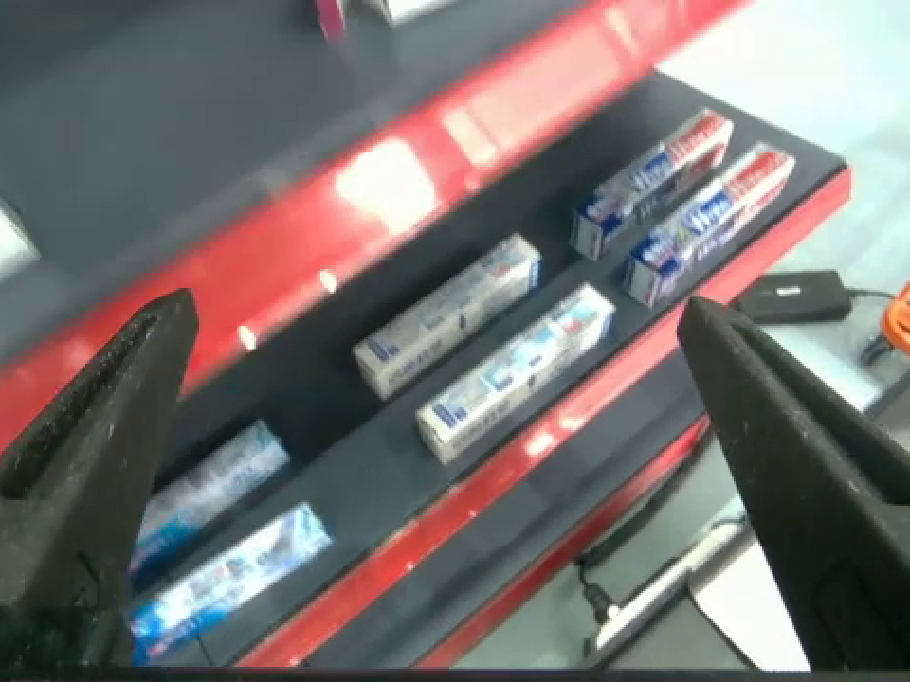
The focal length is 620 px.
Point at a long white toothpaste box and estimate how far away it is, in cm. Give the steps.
Position in the image: (564, 334)
Edges: (427, 441), (605, 299)
Span in the image = √((605 - 427)² + (441 - 299)²) = 228 px
True span ≈ 23.1 cm
Distance = focal length × true span / span in the image = 620 × 23.1 / 228 = 62.8 cm
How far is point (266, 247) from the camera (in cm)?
22.8
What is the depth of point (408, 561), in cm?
59.6
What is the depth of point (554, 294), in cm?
68.2
